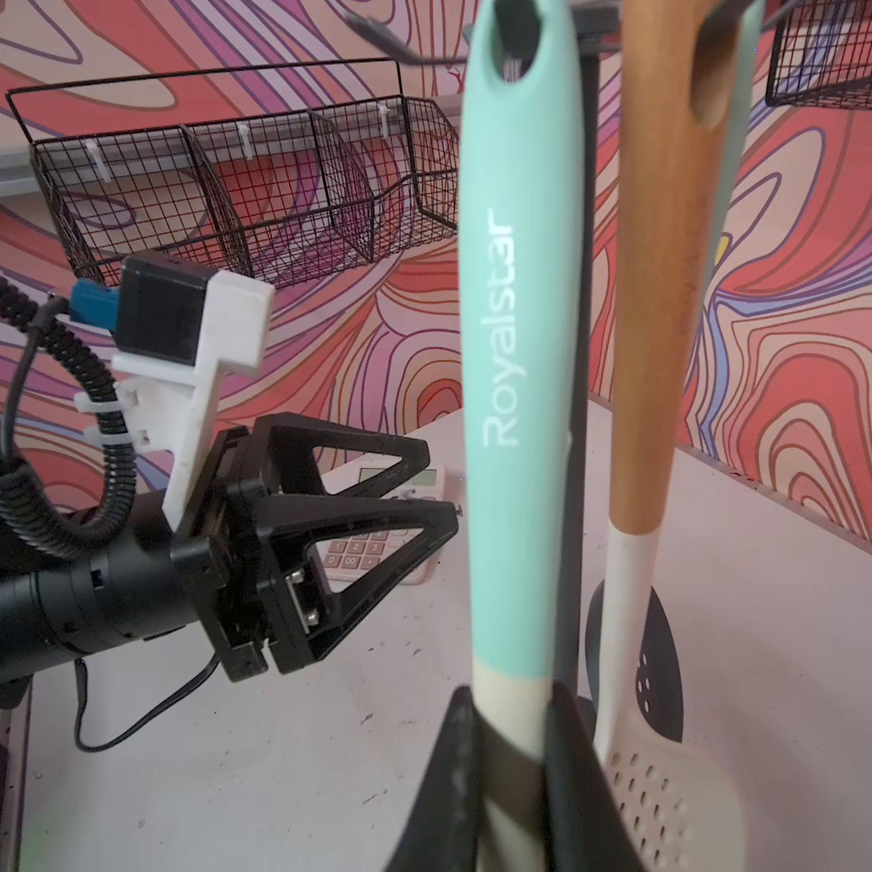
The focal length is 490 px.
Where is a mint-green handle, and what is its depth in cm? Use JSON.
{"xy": [522, 119], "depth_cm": 6.0}
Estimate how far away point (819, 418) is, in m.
0.540
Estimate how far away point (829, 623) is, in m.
0.443
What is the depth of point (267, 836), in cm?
34.0
